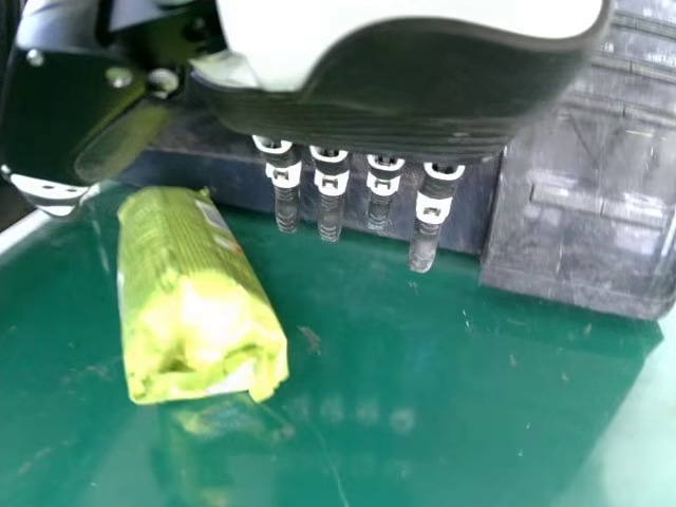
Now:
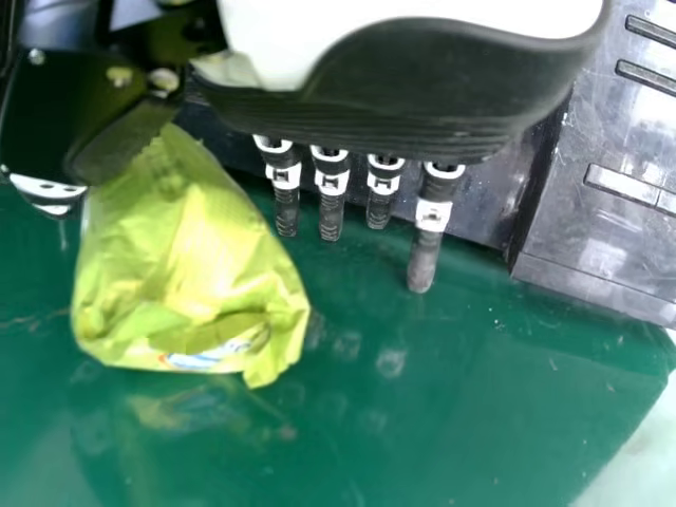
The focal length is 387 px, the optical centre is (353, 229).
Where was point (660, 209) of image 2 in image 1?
[606, 216]
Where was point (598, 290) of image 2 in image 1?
[558, 290]
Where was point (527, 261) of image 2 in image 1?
[490, 270]
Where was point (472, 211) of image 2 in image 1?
[449, 225]
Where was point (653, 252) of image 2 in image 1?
[604, 254]
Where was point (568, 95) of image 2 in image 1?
hidden
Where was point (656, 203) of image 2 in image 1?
[601, 211]
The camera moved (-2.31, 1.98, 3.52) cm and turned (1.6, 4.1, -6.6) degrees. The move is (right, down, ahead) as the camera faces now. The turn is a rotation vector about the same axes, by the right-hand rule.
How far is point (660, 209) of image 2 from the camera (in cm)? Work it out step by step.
In image 1: (606, 216)
Lens distortion: too large to triangulate
Estimated depth: about 12.9 cm
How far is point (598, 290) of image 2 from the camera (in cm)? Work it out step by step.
In image 1: (558, 290)
Lens distortion: too large to triangulate
Estimated depth: about 15.2 cm
